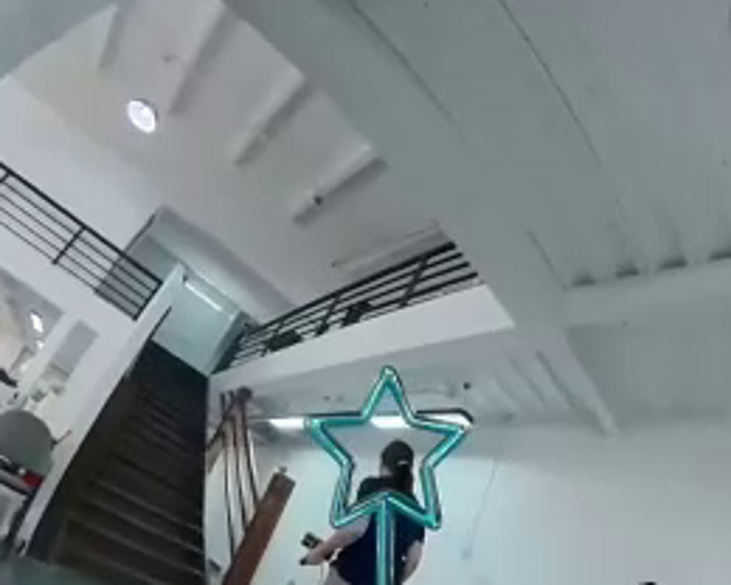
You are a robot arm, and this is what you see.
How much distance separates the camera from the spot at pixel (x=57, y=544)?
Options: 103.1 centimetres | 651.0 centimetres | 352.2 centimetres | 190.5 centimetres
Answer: 190.5 centimetres
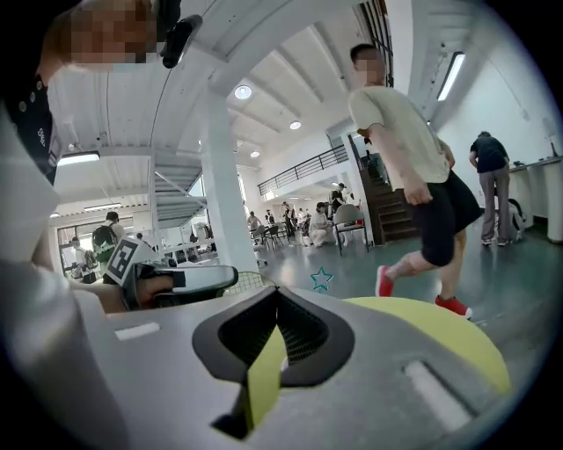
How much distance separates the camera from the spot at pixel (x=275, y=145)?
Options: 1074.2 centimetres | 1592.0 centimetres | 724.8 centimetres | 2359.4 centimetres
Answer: 724.8 centimetres
